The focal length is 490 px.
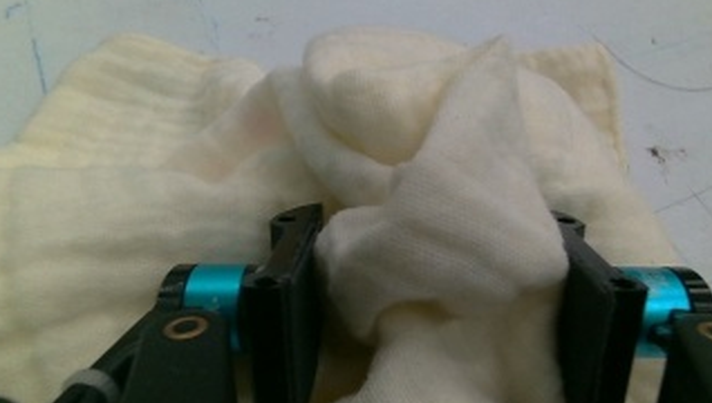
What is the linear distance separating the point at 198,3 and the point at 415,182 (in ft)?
0.445

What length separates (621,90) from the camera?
0.169 meters

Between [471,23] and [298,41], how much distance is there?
65mm

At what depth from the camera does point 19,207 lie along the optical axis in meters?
0.103

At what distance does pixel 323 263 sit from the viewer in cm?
8.8

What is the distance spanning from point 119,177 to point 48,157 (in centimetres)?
2.3

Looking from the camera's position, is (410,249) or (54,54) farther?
(54,54)

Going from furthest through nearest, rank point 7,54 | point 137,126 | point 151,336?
point 7,54 → point 137,126 → point 151,336

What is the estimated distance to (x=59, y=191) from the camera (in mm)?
108

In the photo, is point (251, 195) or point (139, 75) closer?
point (251, 195)

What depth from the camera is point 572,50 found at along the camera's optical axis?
16.4cm

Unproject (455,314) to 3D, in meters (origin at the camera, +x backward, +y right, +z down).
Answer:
(-0.084, 0.018, 0.020)

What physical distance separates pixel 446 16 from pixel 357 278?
134 millimetres

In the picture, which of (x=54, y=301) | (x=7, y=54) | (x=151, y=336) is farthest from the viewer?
(x=7, y=54)

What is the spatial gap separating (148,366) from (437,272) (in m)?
0.046

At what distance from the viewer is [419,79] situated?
0.322 ft

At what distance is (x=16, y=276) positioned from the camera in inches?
3.81

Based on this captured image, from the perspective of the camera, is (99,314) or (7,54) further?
(7,54)

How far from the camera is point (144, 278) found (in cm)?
10.2

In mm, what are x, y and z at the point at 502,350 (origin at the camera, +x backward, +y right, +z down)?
(-84, 26, 26)

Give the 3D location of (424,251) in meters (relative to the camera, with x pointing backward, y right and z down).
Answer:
(-0.082, 0.012, 0.009)

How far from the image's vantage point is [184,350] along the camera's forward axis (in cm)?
6.5
